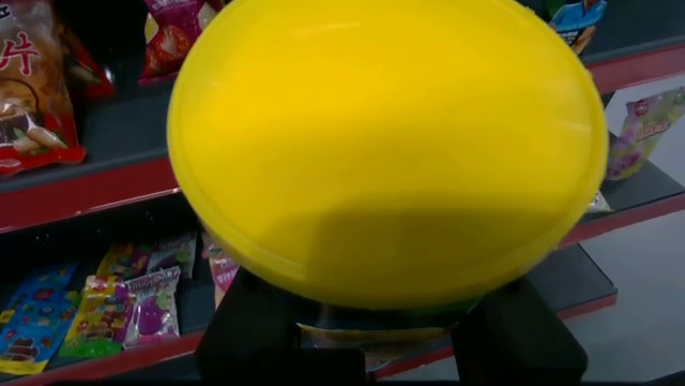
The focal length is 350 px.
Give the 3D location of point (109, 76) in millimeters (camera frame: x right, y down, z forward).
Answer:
(-336, -177, 492)

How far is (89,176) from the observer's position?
360 millimetres

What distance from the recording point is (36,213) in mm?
368

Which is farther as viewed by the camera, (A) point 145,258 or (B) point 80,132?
(A) point 145,258

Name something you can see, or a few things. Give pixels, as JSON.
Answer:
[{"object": "yellow-lidded cylindrical chip can", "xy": [386, 150]}]

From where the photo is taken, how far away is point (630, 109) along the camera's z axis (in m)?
0.71

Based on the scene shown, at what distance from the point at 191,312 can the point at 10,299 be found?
45.3cm

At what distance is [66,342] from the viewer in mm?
693

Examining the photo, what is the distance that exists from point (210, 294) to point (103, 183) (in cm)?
40.7

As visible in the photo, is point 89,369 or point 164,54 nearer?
point 164,54

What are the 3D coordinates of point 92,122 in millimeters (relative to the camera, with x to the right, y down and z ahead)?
(-313, -96, 428)

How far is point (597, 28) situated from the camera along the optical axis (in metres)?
0.46

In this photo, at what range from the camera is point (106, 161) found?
363mm

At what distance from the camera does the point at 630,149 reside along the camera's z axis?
0.78m

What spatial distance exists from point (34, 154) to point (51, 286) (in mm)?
580

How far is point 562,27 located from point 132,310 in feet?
2.80

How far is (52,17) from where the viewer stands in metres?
0.43
